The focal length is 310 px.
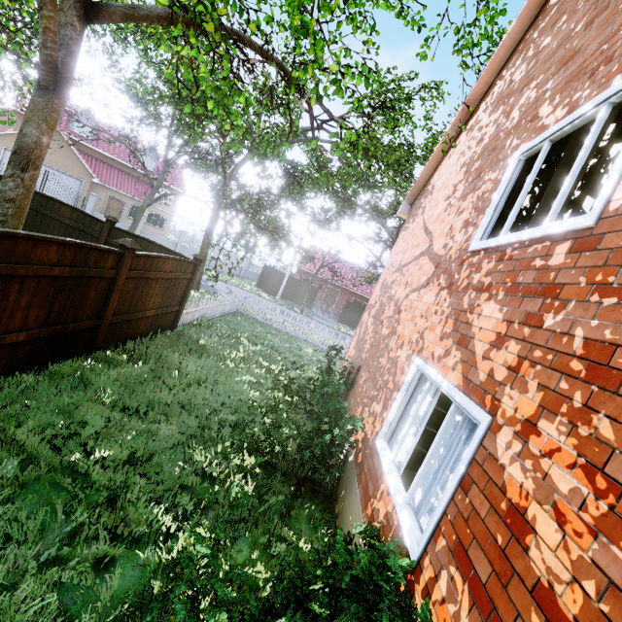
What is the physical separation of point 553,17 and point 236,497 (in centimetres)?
876

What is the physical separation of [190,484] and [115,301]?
3906 mm

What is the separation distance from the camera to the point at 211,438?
17.9 feet

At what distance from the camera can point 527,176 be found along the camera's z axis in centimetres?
391

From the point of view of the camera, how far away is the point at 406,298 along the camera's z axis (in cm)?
628

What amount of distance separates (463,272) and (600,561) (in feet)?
10.8

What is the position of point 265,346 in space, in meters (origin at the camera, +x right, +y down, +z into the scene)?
(-1.73, 1.36, 11.94)

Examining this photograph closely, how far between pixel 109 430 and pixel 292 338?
1186 centimetres

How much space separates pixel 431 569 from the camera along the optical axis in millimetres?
2400

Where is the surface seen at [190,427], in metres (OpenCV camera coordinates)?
(-2.00, 1.92, 5.14)

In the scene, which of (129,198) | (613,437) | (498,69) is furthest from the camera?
(129,198)

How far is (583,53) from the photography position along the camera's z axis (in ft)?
11.5

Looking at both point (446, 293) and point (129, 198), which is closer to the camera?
point (446, 293)

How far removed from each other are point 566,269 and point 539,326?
47 cm

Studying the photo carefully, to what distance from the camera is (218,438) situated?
17.7 feet

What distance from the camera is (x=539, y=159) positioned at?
11.4 feet

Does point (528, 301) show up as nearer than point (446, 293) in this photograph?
Yes

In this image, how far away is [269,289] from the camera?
105 feet

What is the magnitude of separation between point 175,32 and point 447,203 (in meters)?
5.26

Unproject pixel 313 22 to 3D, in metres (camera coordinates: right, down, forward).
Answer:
(0.03, -3.43, 3.71)

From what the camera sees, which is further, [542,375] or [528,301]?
[528,301]

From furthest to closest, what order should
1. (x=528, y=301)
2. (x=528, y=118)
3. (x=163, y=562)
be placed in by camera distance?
(x=528, y=118) > (x=163, y=562) > (x=528, y=301)

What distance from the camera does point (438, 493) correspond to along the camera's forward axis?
2.94m
